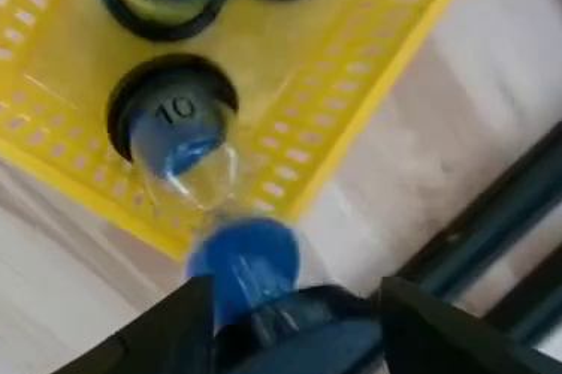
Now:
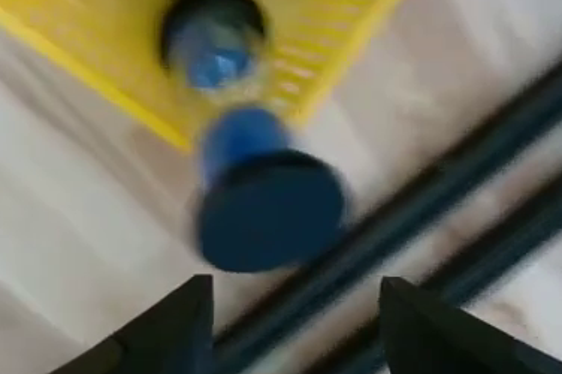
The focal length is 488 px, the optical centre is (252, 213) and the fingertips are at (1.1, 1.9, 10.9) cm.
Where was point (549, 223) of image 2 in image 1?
out of view
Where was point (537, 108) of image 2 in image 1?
[547, 171]
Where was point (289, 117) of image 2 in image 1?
[285, 214]
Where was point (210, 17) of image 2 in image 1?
[177, 96]
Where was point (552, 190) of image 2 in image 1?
out of view
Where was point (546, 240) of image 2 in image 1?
out of view
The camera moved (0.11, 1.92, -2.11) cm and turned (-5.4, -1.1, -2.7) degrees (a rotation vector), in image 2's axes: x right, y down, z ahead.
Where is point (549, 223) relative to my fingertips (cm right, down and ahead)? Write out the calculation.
Same point in image 1: out of view, so can't triangulate
Estimated depth ≈ 25.9 cm
Right of the camera = (x - centre x) × depth / focal length = (549 - 252) × 25.9 / 488 = 15.8 cm
Down from the camera = (y - centre y) × depth / focal length = (223 - 213) × 25.9 / 488 = 0.5 cm
Offset = (right, down, depth) - fingertips = (15.8, 0.5, 25.9) - (1.1, 1.9, 10.9) = (14.7, -1.4, 15.0) cm
Between the fingers? no
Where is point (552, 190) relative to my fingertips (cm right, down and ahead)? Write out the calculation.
Same point in image 1: out of view, so can't triangulate
Estimated depth ≈ 26.4 cm
Right of the camera ≈ 16.4 cm
Down from the camera ≈ -1.3 cm
Offset = (right, down, depth) - fingertips = (16.4, -1.3, 26.4) - (1.1, 1.9, 10.9) = (15.3, -3.2, 15.5) cm
Between the fingers? no
